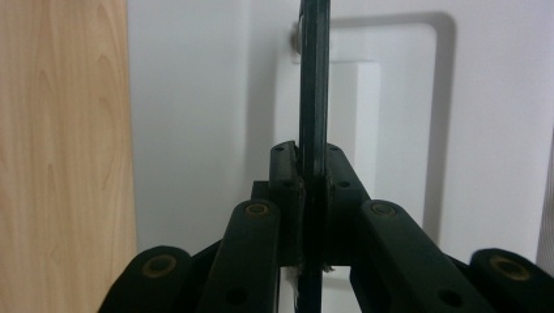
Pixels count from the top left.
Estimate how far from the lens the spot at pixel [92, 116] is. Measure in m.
Roughly 0.298 m.

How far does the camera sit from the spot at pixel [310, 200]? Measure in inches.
Roughly 3.4 in.

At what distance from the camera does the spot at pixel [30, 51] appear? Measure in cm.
Roughly 29.2 cm.

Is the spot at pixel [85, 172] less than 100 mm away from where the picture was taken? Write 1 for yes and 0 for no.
0

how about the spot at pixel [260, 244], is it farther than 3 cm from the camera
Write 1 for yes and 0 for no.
1

